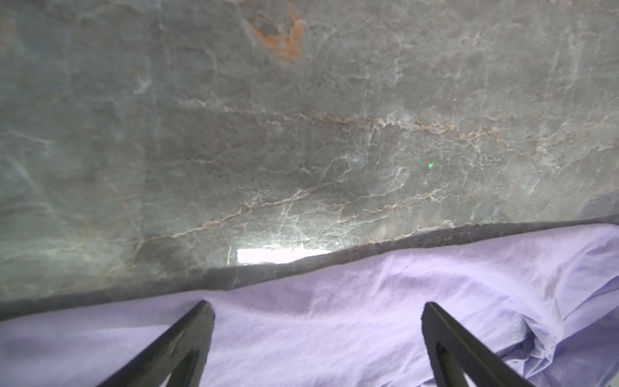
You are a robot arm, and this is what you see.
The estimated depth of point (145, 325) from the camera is 9 centimeters.
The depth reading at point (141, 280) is 9 centimeters.
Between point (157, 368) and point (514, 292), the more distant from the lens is point (514, 292).
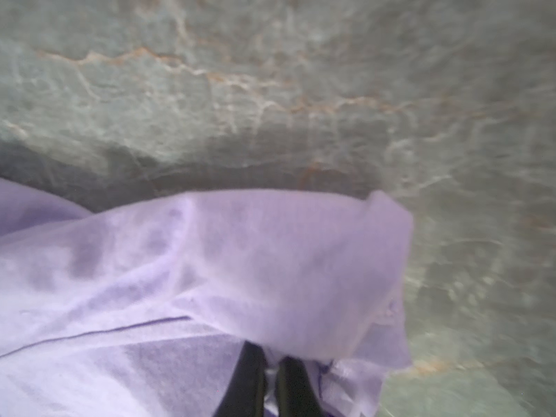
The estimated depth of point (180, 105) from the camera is 6 centimeters.
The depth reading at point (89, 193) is 8 centimeters.
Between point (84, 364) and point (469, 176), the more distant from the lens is point (84, 364).
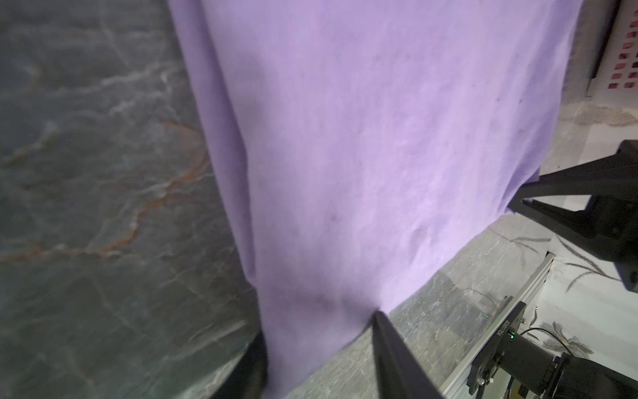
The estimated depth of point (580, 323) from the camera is 54 centimeters.
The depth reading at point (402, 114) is 7 centimeters.
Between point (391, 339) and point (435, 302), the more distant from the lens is point (435, 302).
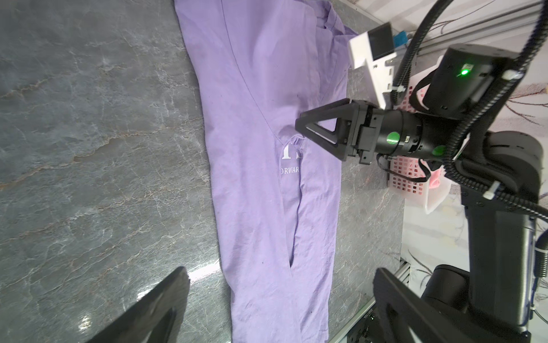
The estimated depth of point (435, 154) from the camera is 24 centimeters.
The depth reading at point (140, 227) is 21 centimeters.
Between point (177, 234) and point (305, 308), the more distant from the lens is point (305, 308).
